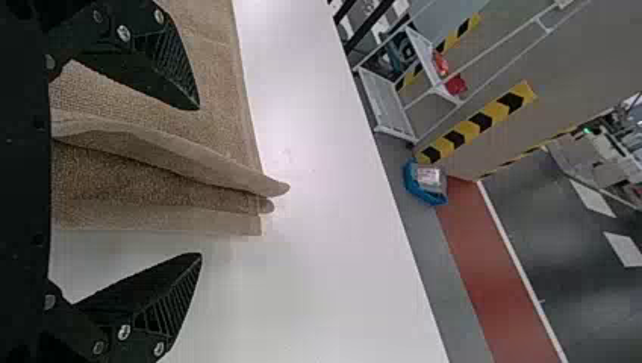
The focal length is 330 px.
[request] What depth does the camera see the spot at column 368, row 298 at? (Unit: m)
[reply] 0.30 meters
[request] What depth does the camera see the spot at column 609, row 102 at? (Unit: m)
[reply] 2.02 meters
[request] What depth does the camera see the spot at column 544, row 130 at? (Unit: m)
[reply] 2.19 meters
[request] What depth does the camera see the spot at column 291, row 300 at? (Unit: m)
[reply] 0.25 meters
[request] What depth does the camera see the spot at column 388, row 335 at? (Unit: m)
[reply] 0.29 meters
